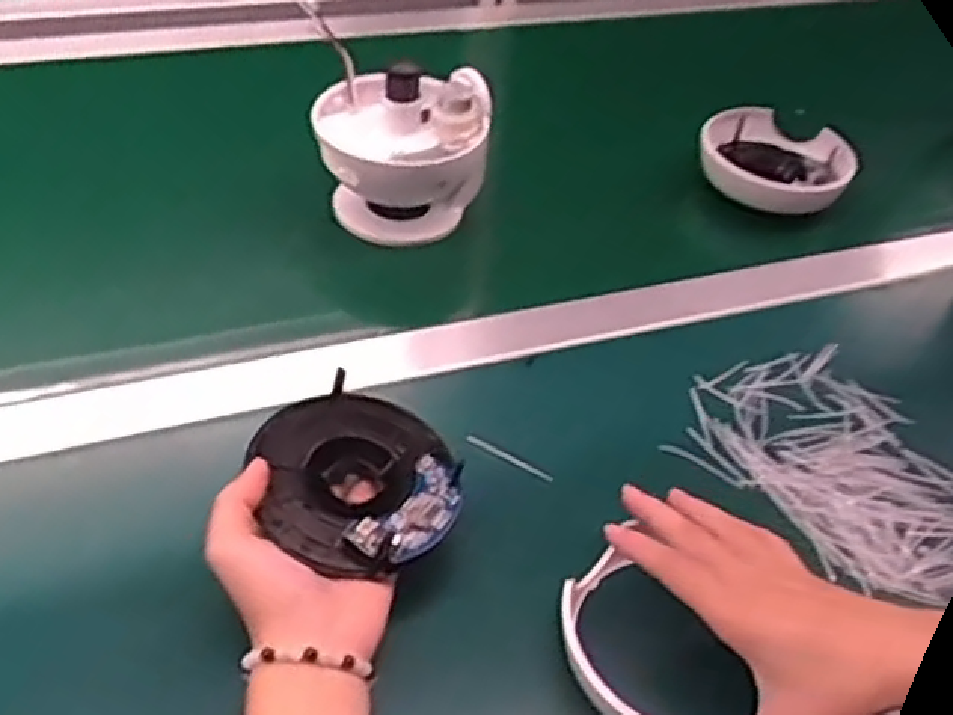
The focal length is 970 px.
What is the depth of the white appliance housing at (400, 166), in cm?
66.2
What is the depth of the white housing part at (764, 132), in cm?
77.7
